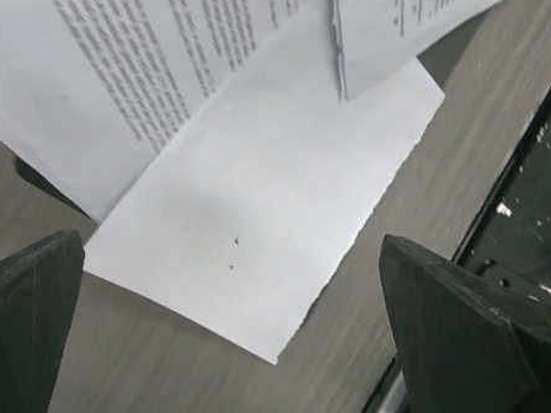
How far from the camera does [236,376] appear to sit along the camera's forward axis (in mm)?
364

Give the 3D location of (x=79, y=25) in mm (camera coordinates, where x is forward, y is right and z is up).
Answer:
(189, -73, 67)

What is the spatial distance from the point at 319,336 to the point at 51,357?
10.18 inches

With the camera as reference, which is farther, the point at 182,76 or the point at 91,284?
the point at 91,284

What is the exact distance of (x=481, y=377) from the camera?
3.61 inches

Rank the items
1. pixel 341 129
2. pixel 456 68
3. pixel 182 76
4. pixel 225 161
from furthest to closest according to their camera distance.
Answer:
pixel 456 68
pixel 341 129
pixel 225 161
pixel 182 76

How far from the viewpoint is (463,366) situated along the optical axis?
0.324 ft

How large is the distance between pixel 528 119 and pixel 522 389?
1.056ft

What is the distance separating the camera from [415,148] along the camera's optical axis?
14.24 inches

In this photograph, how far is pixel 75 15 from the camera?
0.18 meters

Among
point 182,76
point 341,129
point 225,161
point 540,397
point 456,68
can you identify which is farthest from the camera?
point 456,68

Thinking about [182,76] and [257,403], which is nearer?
[182,76]

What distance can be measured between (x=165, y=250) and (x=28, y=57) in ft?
0.50

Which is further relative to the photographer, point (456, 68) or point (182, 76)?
point (456, 68)

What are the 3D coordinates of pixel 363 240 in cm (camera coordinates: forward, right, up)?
(36.2, 5.8, -2.2)

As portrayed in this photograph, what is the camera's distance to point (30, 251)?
0.407 ft

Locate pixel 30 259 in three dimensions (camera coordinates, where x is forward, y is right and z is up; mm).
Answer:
(115, -54, -12)

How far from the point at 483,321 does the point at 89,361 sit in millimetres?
332

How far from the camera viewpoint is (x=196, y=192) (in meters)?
0.31

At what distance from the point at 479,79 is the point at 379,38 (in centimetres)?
10.6

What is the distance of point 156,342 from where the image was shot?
0.36 metres

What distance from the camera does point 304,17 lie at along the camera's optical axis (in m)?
0.26

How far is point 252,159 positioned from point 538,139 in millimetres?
193
